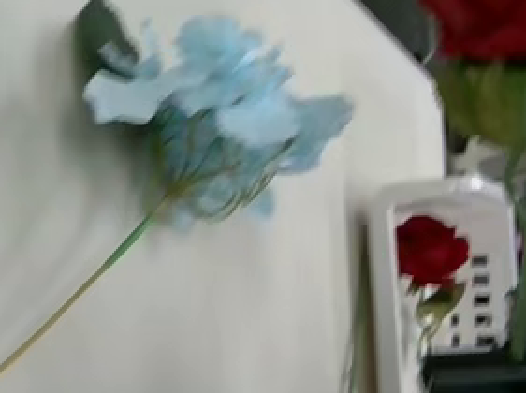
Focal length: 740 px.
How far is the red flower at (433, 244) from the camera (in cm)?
79.5
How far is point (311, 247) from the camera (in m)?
0.656
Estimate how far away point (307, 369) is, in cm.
62.8
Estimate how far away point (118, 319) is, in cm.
41.6
